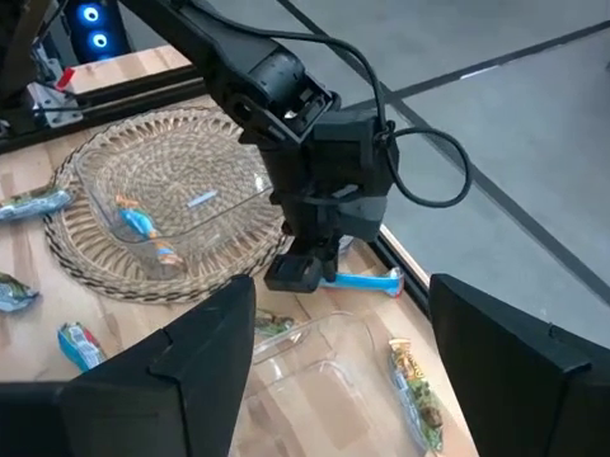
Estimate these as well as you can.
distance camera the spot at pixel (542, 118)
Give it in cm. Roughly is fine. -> The spot at pixel (542, 118) sits about 222 cm away.
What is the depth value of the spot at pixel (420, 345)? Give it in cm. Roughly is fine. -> I'd say 51 cm.
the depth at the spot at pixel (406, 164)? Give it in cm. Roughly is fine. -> I'd say 192 cm.
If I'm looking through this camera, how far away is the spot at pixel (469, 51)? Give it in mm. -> I'd estimate 2601 mm.
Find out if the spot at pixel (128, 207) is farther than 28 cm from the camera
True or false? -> true
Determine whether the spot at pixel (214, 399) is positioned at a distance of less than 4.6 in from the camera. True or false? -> true
